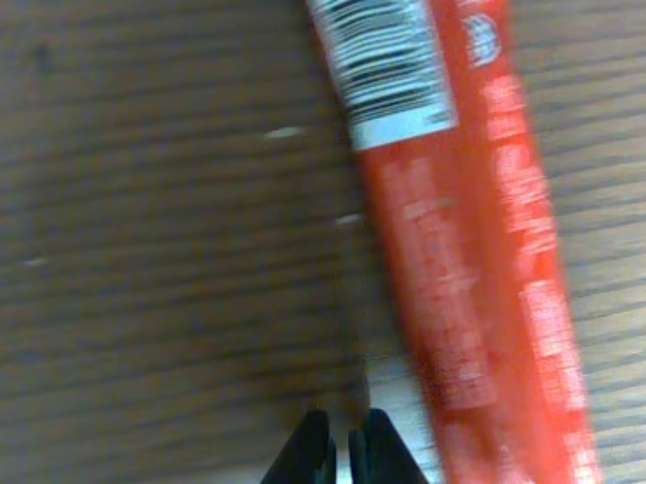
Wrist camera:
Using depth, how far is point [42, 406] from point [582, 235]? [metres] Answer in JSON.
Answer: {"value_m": 0.097}
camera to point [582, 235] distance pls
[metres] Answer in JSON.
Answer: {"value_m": 0.101}
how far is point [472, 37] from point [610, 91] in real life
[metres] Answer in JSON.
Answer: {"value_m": 0.036}
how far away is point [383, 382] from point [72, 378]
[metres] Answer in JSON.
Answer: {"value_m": 0.052}
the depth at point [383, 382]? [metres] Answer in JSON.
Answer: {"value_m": 0.100}
